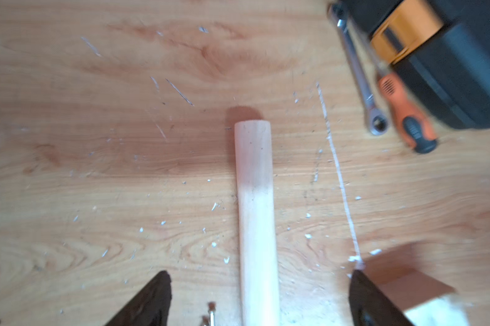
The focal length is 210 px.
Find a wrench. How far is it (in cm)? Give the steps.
Pixel: (376, 121)
Endpoints: (334, 3), (381, 134)
Size in pixels = √((381 - 334)² + (134 - 3)²) = 139 px
Actual size ≈ 14.0 cm
Depth = focal length × actual size / size in pixels = 210 × 14.0 / 139 = 21.2 cm
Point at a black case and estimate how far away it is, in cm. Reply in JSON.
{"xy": [479, 74], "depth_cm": 17.2}
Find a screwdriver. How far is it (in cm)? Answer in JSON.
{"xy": [411, 121], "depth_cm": 20.4}
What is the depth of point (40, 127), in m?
0.180
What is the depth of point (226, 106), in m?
0.203
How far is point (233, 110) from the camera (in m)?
0.204
